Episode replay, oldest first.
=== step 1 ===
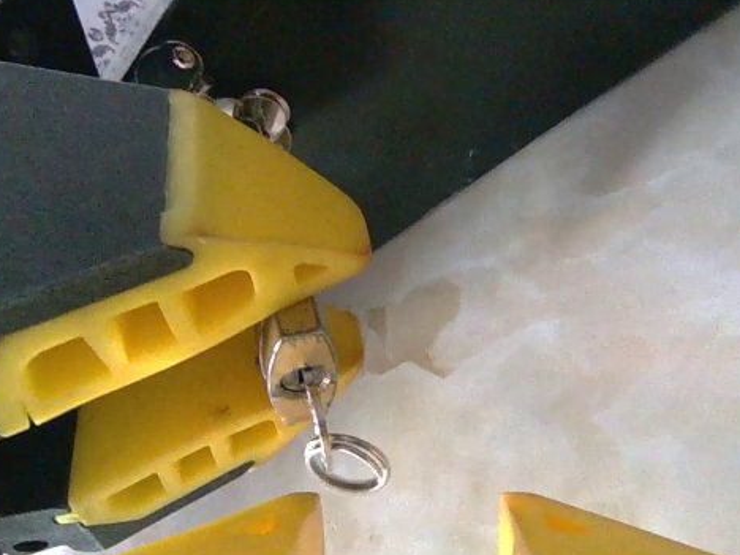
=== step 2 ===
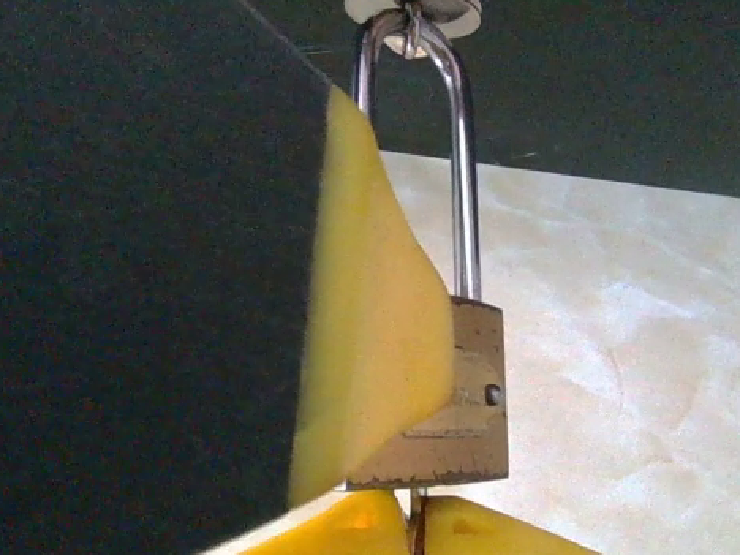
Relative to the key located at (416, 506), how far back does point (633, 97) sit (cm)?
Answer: 4.3 cm
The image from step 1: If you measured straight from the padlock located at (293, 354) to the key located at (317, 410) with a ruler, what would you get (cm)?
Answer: 1.4 cm
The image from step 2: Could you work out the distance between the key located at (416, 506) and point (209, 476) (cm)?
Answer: 5.0 cm
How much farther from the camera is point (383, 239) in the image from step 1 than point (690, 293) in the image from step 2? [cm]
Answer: 5.0 cm
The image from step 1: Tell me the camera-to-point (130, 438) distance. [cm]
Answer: 11.9 cm
